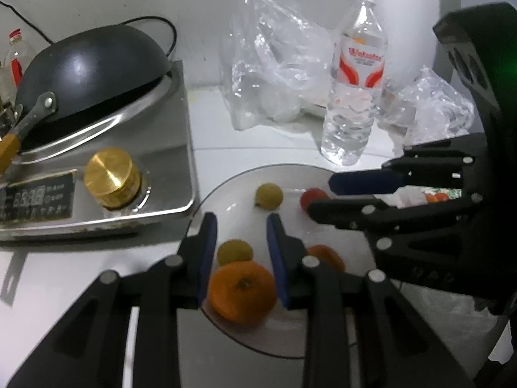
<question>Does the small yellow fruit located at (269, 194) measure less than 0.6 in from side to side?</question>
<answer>No.</answer>
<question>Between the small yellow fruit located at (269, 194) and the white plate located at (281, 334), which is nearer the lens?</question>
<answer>The white plate.</answer>
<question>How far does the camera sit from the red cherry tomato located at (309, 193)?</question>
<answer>Approximately 7.7 in.</answer>
